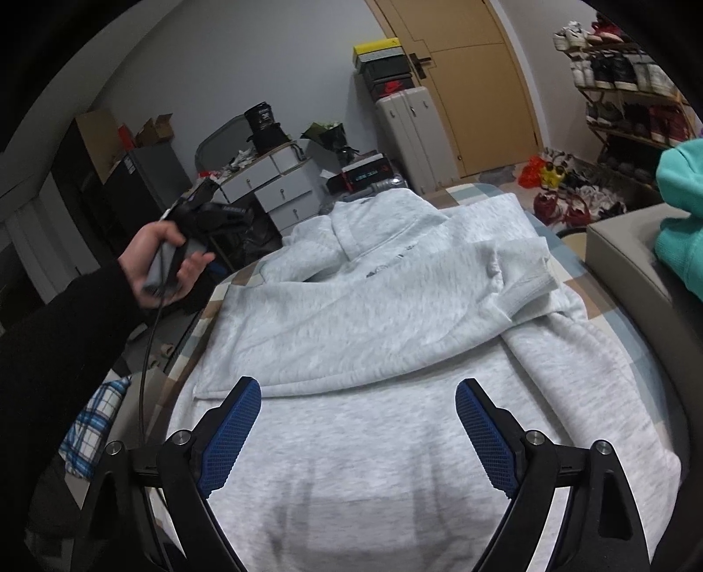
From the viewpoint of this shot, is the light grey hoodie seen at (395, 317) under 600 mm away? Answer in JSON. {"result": true}
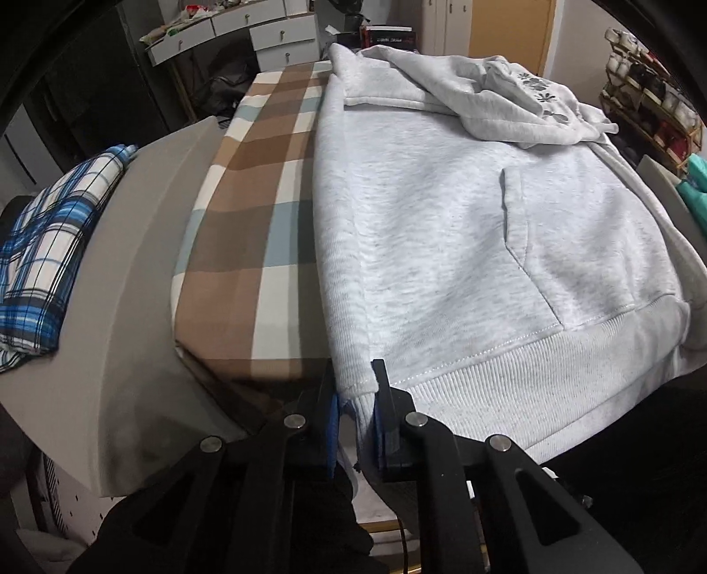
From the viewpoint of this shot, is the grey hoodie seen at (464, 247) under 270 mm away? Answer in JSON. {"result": true}
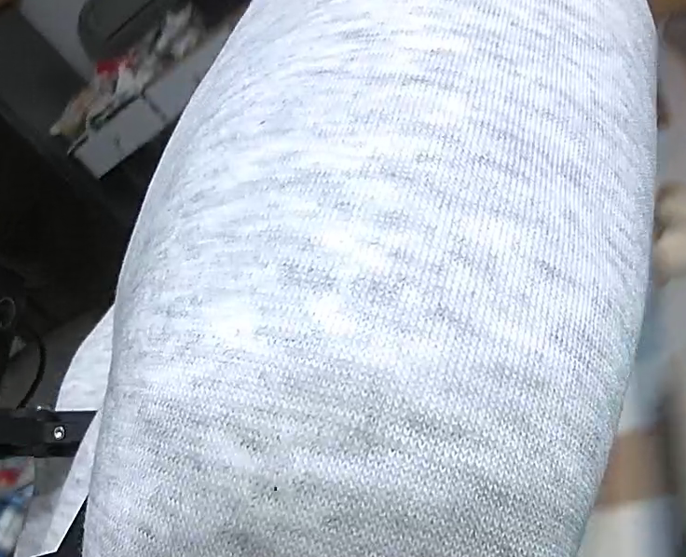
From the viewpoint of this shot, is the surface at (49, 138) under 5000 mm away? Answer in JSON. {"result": true}
